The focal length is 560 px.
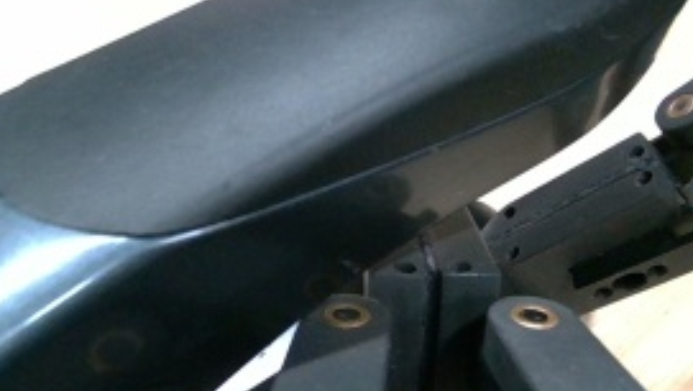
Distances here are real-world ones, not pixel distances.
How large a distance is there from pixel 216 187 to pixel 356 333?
26 mm

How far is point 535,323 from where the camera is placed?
0.212 feet

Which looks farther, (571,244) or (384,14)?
(571,244)

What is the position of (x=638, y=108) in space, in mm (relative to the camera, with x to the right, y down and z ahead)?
(109, -32, 205)

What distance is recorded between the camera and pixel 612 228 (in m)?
0.103

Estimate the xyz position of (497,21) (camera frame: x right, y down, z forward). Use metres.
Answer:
(0.016, -0.019, 0.060)

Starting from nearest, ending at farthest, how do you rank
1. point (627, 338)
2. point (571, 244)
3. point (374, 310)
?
point (374, 310)
point (571, 244)
point (627, 338)

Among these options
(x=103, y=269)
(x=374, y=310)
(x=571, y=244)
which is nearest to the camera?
(x=103, y=269)

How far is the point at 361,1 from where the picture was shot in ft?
0.205

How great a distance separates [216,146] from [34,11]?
237mm

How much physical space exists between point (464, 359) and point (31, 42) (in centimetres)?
22.2

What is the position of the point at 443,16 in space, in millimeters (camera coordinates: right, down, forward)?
(11, -19, 61)

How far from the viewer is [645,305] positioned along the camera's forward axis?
141 millimetres

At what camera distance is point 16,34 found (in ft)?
0.756

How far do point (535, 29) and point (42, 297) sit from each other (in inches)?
2.13

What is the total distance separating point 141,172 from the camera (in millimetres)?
51

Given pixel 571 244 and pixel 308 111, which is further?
pixel 571 244

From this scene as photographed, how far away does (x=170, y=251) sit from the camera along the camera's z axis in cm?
4.8

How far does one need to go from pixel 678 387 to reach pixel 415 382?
3.50 inches

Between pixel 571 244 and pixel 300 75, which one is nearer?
pixel 300 75

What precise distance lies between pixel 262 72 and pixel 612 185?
0.247ft

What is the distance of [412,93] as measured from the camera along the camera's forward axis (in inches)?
2.17

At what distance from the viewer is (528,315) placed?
0.219 ft
